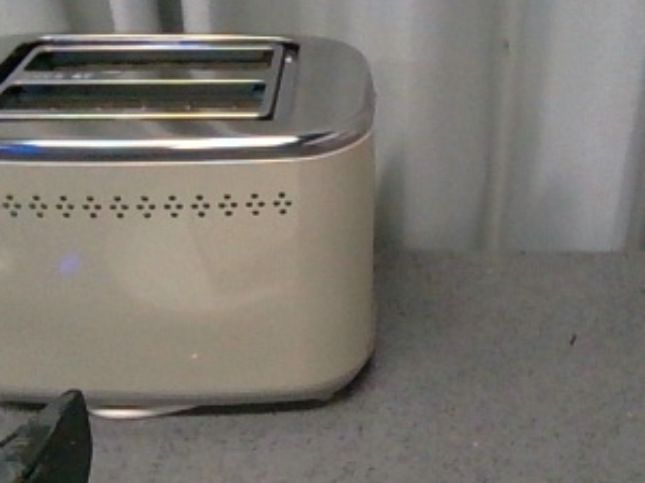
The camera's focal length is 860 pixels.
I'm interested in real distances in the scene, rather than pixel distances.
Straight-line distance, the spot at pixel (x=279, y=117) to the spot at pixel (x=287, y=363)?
Roughly 13.9cm.
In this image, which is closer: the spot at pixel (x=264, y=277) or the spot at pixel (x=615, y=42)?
The nearer one is the spot at pixel (x=264, y=277).
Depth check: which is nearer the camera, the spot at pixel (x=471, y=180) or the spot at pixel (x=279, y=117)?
I'd say the spot at pixel (x=279, y=117).
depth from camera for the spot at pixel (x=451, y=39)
Roughly 59.4cm from the viewpoint.
